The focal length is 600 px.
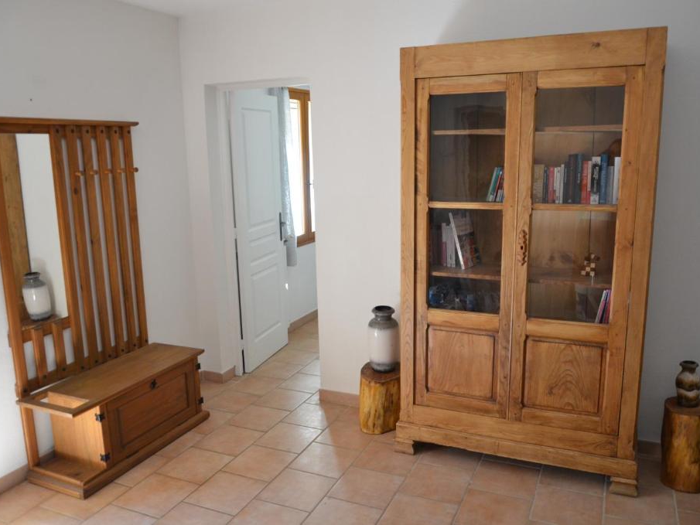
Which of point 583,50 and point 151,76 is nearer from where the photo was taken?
point 583,50

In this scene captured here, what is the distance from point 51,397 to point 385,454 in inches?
70.3

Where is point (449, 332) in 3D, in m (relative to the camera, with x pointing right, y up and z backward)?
(0.52, -0.36, -3.13)

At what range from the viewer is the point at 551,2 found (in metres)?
3.10

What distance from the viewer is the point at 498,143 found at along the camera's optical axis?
9.55 ft

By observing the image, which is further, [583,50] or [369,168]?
[369,168]

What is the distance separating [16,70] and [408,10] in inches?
81.9

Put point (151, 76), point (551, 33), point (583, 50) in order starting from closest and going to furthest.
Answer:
point (583, 50), point (551, 33), point (151, 76)

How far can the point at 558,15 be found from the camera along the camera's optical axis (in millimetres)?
3090

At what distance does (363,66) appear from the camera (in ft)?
11.6

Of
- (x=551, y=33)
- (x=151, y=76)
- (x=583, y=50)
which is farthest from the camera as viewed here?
(x=151, y=76)

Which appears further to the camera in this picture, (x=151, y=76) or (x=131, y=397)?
(x=151, y=76)

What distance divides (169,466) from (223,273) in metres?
1.50

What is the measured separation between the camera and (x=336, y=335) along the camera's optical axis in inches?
155

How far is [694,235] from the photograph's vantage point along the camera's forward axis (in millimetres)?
3028

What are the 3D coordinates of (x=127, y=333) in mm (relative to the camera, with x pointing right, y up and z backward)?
(-1379, -440, -3680)

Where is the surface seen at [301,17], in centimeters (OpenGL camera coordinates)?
(-30, 150, -367)

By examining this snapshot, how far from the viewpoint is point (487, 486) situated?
299cm

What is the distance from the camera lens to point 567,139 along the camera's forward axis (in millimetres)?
2827

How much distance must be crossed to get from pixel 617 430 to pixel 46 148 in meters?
3.17

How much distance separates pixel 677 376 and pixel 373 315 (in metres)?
1.67

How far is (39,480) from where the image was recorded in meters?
3.05

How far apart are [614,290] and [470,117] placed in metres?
1.06
